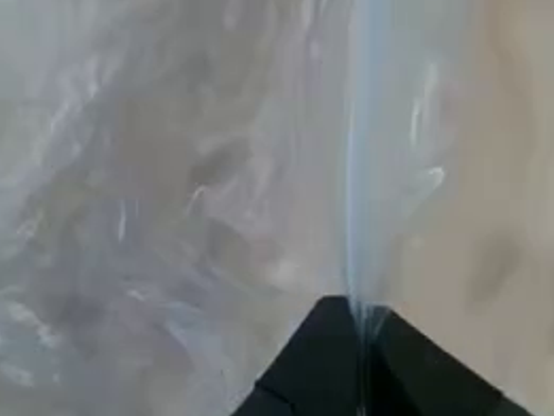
### checking depth order, point column 170, row 175 or point column 552, row 255 nearer the camera?
point column 170, row 175

### What distance separates point column 170, row 306 from the camera (cm)? Roughly is fine. Just the number.
18

### Which is nearer in depth, point column 548, row 64 or point column 221, row 115?
point column 221, row 115

